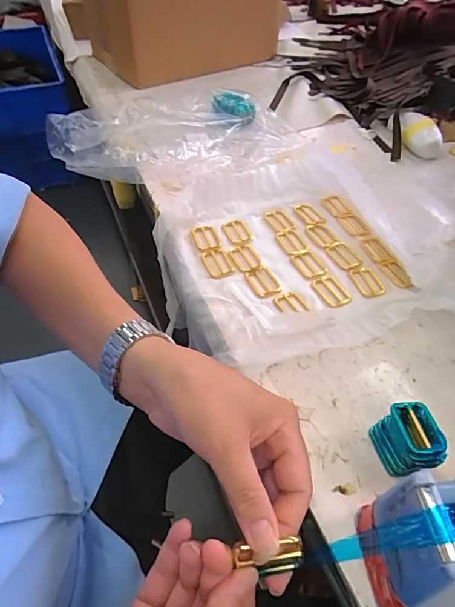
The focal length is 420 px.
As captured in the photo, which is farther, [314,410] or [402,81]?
[402,81]

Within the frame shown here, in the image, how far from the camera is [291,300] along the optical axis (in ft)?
1.55

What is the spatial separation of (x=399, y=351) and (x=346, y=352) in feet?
0.18

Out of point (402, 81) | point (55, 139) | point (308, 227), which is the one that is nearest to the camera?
point (308, 227)

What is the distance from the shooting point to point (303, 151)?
657 millimetres

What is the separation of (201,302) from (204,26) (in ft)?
2.53

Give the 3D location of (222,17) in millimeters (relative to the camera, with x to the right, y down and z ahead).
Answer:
(-10, -632, 930)

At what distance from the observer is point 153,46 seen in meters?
0.94

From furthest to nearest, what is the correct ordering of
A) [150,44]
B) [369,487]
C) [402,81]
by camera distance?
[150,44]
[402,81]
[369,487]

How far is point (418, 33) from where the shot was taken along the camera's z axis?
948mm

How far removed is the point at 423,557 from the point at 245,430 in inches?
4.78

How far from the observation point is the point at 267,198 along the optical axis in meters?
0.60

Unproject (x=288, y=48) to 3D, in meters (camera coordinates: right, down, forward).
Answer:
(0.157, -0.658, 1.089)

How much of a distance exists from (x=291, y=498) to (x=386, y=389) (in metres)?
0.17

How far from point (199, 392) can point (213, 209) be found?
1.150 feet

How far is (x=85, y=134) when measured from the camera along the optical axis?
637 mm

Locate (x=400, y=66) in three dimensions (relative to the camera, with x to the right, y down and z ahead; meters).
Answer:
(0.364, -0.499, 0.887)

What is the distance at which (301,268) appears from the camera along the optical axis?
20.12 inches

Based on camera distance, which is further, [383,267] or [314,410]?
[383,267]

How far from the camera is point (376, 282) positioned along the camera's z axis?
49.4 cm

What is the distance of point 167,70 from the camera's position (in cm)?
100.3

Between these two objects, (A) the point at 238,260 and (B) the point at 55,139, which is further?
(B) the point at 55,139

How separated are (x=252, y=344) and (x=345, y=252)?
0.19m
